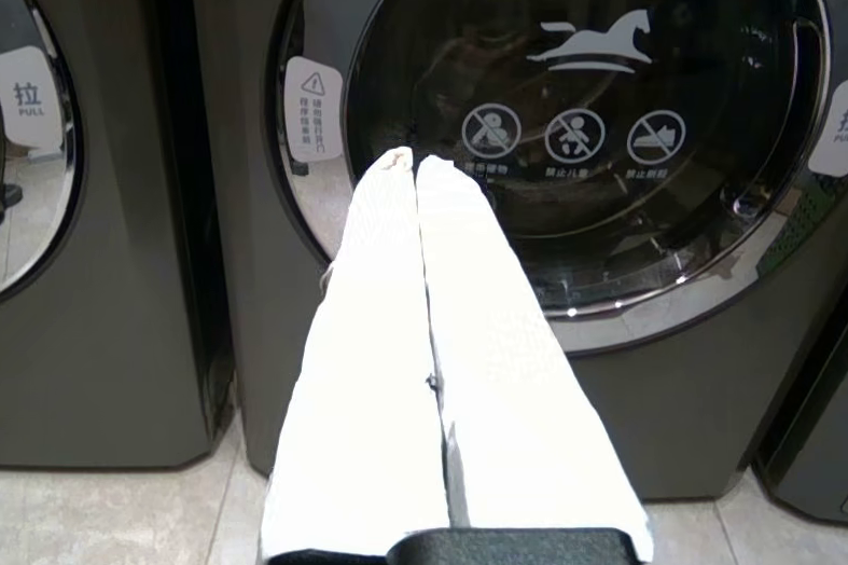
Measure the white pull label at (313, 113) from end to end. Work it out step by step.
Actual size ≈ 9.0 cm
Endpoints: (312, 61), (314, 160)
Apparent size = √((314 − 312)² + (160 − 61)²) = 99 px
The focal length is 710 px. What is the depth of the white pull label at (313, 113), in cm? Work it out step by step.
Depth = focal length × actual size / apparent size = 710 × 9.0 / 99 = 64.5 cm
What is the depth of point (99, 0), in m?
0.60
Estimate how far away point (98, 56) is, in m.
0.63
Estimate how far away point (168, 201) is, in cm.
73.8
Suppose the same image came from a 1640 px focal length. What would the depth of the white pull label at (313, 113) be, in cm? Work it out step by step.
Depth = focal length × actual size / apparent size = 1640 × 9.0 / 99 = 149.1 cm
